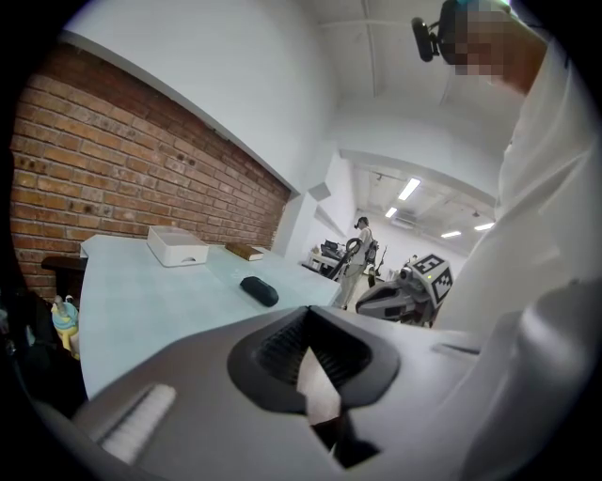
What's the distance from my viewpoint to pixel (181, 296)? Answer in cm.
30.3
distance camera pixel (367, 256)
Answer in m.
1.890
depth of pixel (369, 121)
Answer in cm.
138.0
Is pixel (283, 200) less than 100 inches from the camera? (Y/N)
Y
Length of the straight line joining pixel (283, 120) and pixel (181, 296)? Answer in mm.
1263
